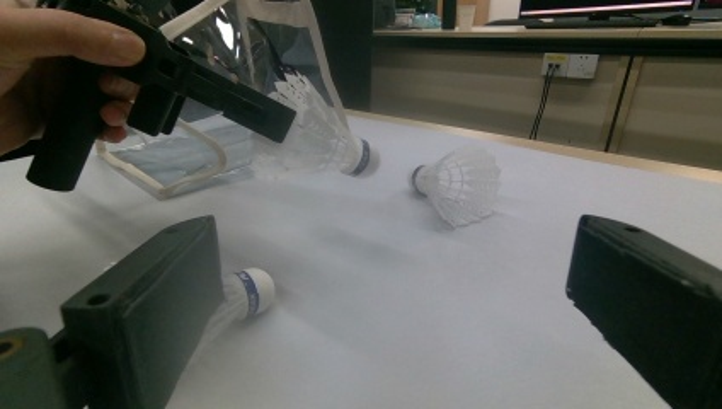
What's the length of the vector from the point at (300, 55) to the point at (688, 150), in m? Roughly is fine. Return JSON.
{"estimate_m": 1.40}
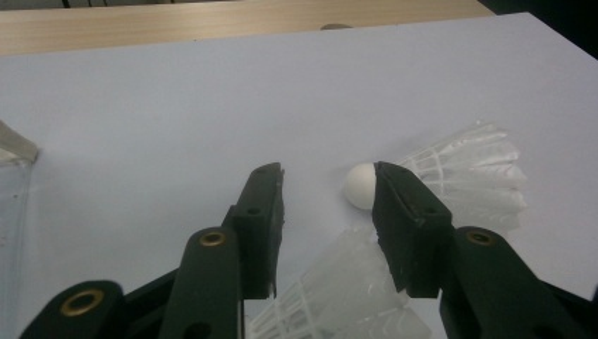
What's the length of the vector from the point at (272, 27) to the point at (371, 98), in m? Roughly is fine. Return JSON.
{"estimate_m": 0.15}
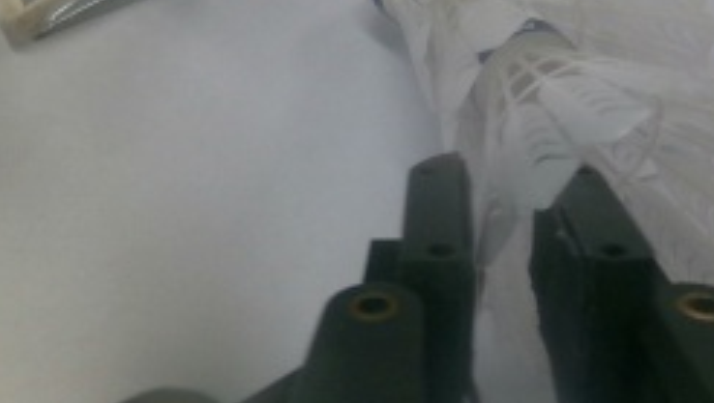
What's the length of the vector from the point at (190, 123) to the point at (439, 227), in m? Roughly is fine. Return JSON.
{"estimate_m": 0.13}
